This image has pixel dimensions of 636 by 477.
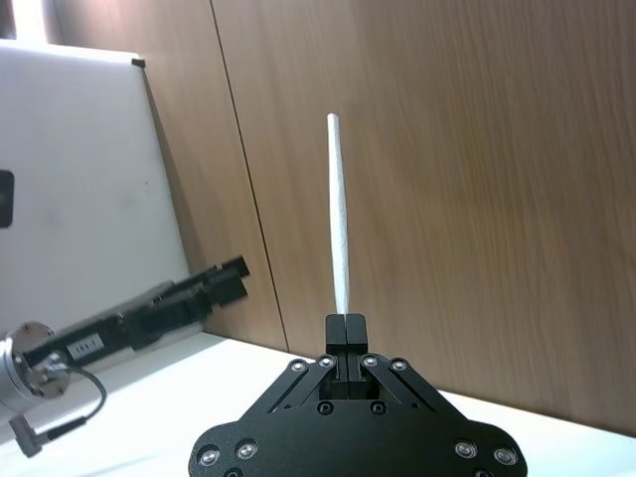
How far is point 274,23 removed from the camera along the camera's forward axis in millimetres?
519

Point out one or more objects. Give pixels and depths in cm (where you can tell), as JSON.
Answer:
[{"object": "straw", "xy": [339, 219]}, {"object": "wood wall", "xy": [477, 199], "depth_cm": 38.0}]

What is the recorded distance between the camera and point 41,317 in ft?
2.246

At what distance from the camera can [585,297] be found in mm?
331

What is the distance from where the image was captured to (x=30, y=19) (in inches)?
37.44

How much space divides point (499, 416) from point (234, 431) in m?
0.381

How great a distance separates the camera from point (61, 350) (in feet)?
0.911

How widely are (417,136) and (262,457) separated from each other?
370 millimetres

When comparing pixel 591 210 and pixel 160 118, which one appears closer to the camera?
pixel 591 210

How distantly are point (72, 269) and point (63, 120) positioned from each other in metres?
0.277

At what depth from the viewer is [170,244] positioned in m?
0.854

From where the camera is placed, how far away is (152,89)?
2.701 feet

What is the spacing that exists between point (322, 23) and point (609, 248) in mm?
382

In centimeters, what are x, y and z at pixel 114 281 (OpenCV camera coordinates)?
(-40.8, 8.6, 77.3)

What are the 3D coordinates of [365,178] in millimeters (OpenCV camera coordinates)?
(55, -73, 475)

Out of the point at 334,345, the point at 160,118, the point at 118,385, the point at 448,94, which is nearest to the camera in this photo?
the point at 334,345

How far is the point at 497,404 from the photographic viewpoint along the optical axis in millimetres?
419

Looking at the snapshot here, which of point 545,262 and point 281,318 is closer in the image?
point 545,262
